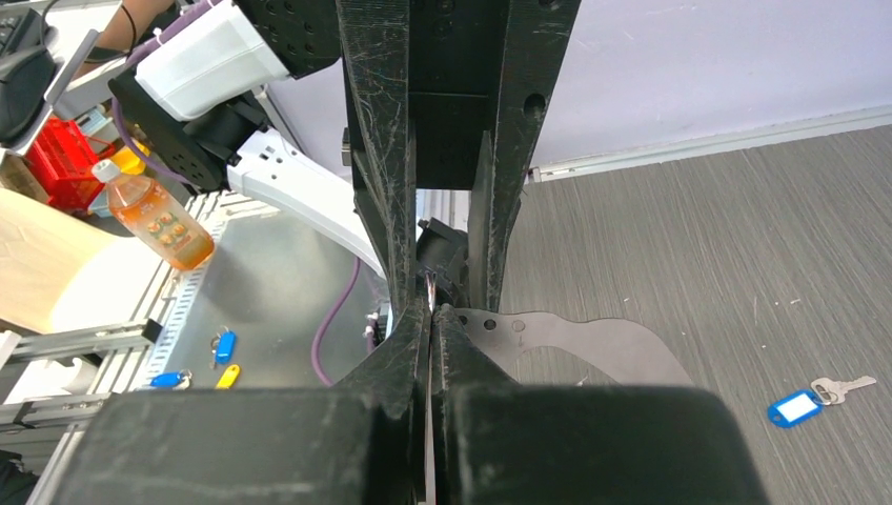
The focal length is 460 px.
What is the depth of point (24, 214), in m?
1.411
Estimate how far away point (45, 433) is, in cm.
63.9
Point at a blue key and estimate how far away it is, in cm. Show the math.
Position in the image: (801, 405)
Endpoints: (771, 421), (817, 398)
Apparent size = √((817 - 771)² + (421 - 398)²) = 51 px
Physical size ≈ 4.8 cm
Depth = focal length · physical size / apparent size = 460 · 4.8 / 51 = 43.3 cm
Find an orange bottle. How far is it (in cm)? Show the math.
Position in the image: (143, 205)
Endpoints: (131, 231), (168, 194)
Apparent size = √((168 - 131)² + (231 - 194)²) = 52 px
Physical size ≈ 7.5 cm
Depth = focal length · physical size / apparent size = 460 · 7.5 / 52 = 66.3 cm
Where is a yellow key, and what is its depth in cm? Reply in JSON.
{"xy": [230, 374], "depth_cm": 60.2}
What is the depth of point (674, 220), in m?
0.576
